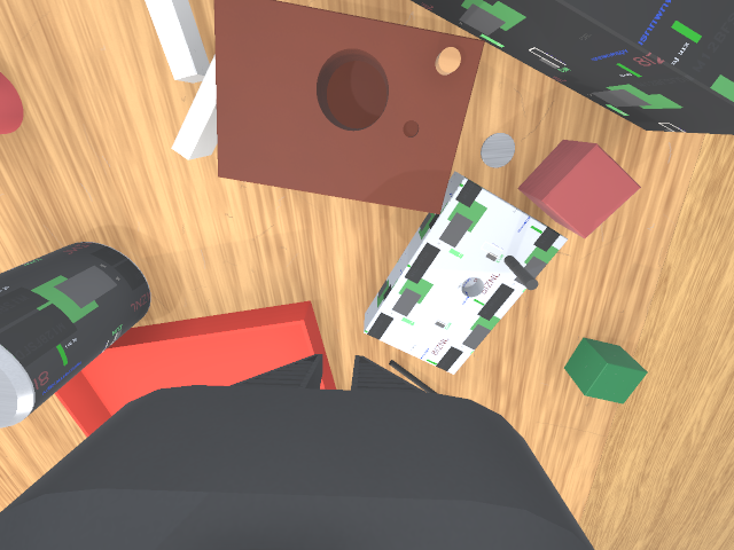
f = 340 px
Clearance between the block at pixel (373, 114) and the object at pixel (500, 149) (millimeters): 31 millimetres
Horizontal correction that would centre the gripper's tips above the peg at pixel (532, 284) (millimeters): 103 millimetres
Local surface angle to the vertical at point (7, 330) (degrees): 0°
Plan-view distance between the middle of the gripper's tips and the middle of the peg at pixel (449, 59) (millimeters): 122 millimetres
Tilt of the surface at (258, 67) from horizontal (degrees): 0°
